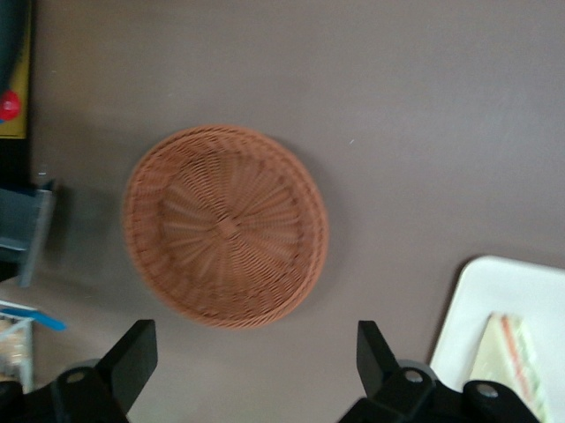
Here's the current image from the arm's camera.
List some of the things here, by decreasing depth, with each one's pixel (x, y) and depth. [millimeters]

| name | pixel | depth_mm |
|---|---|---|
| round wicker basket | [224, 224] | 508 |
| white tray | [487, 285] | 486 |

